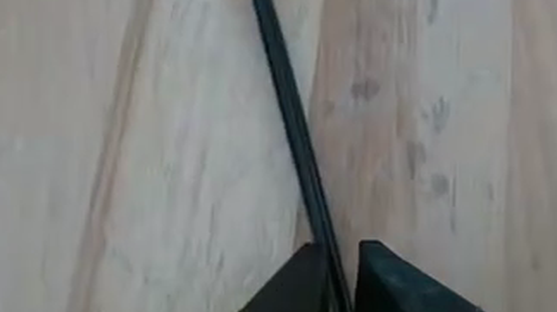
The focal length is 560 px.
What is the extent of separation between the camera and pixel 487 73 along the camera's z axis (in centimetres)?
13.0

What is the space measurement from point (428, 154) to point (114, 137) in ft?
0.234

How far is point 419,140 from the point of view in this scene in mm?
126

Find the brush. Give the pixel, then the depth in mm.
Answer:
(292,121), 126 mm

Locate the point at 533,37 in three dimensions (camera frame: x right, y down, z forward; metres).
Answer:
(0.061, -0.028, 0.132)

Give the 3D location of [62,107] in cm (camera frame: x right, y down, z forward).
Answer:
(-5.0, -1.1, 13.0)

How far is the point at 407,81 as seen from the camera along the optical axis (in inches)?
5.11

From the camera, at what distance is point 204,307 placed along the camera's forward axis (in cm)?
11.8

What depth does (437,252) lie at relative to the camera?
0.393 feet

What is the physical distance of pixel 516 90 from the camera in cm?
12.9

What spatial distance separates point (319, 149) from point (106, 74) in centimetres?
5.3

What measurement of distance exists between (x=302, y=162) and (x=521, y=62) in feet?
0.189

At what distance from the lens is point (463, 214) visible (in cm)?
12.2

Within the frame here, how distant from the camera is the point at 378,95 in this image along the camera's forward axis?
129 millimetres

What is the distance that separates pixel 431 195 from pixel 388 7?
0.047 m
